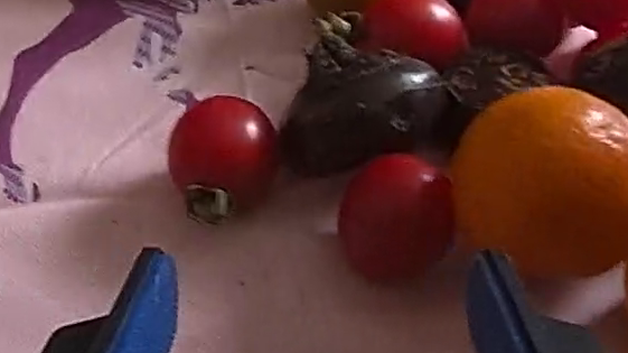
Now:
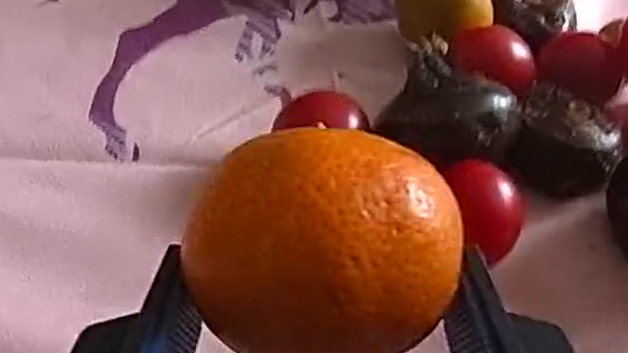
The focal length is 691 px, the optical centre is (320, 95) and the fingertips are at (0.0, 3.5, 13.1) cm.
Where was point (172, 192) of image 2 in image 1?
[73, 232]
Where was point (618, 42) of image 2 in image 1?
out of view
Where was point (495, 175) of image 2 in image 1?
[417, 167]
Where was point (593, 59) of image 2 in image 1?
[527, 9]
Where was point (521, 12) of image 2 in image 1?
out of view
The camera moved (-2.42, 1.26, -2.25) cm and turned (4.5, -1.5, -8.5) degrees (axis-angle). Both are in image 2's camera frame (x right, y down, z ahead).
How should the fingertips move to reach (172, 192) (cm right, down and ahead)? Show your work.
In image 1: (73, 232)
Lens distortion: too large to triangulate
Estimated depth ≈ 19.9 cm
Right of the camera ≈ -4.4 cm
Down from the camera ≈ 2.9 cm
Offset = (right, down, depth) - fingertips = (-4.4, 2.9, 19.9) - (0.0, 3.5, 13.1) = (-4.4, -0.6, 6.8) cm
Between the fingers? no
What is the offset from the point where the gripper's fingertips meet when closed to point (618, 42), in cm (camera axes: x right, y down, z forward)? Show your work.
In image 1: out of view, so can't triangulate
Estimated depth ≈ 24.8 cm
Right of the camera ≈ 11.5 cm
Down from the camera ≈ -2.0 cm
Offset = (right, down, depth) - fingertips = (11.5, -2.0, 24.8) - (0.0, 3.5, 13.1) = (11.5, -5.5, 11.7) cm
Between the fingers? no
